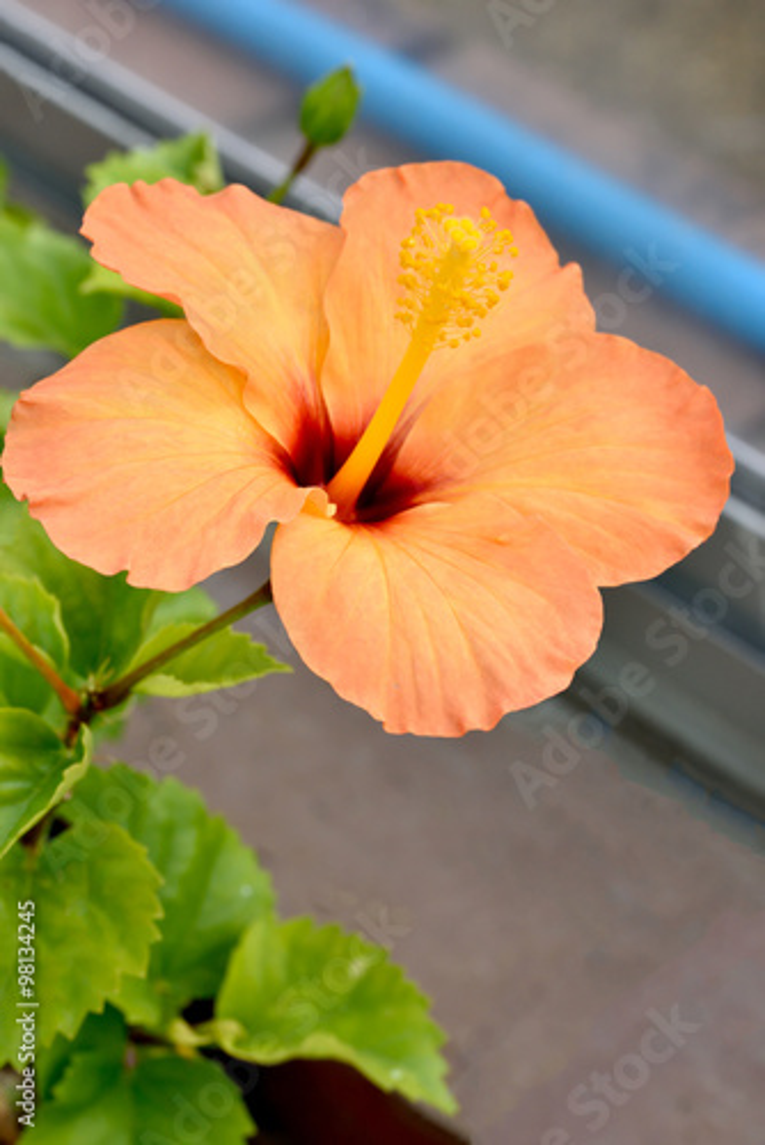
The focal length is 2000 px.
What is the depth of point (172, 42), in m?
0.62
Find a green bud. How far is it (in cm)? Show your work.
Position in the image: (330, 108)
Endpoints: (312, 143), (349, 69)
Span in the image = √((349 - 312)² + (143 - 69)²) = 83 px
Actual span ≈ 1.8 cm
Distance from the camera = focal length · actual span / span in the image = 2000 · 1.8 / 83 = 43.4 cm
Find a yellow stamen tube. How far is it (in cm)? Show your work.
Position in the image: (431, 317)
Endpoints: (344, 507), (484, 209)
Span in the image = √((484 - 344)² + (507 - 209)²) = 329 px
Actual span ≈ 5.8 cm
Distance from the camera = focal length · actual span / span in the image = 2000 · 5.8 / 329 = 35.3 cm
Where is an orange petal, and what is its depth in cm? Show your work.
Position in the image: (436, 612)
Endpoints: (275, 594), (598, 630)
Span in the image = √((598 - 275)² + (630 - 594)²) = 325 px
Actual span ≈ 5.3 cm
Distance from the camera = focal length · actual span / span in the image = 2000 · 5.3 / 325 = 32.6 cm
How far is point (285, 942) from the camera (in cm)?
44.5
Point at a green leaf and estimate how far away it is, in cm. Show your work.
Position in the image: (188, 885)
Endpoints: (145, 775), (209, 997)
Span in the image = √((209 - 145)² + (997 - 775)²) = 231 px
Actual span ≈ 5.2 cm
Distance from the camera = focal length · actual span / span in the image = 2000 · 5.2 / 231 = 45.0 cm
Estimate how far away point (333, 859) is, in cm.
55.0
